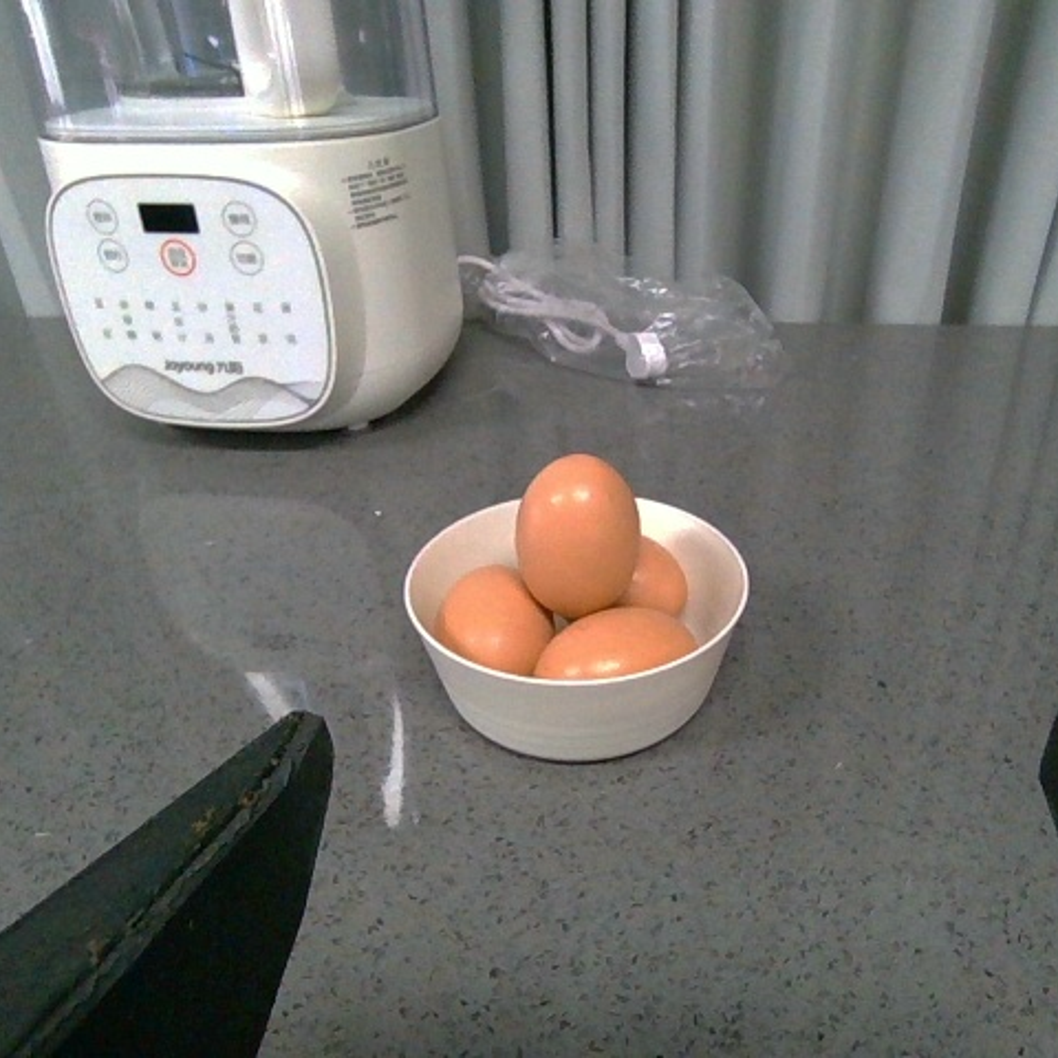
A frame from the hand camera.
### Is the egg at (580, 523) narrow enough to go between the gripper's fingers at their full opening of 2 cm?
no

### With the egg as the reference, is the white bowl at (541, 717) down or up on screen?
down

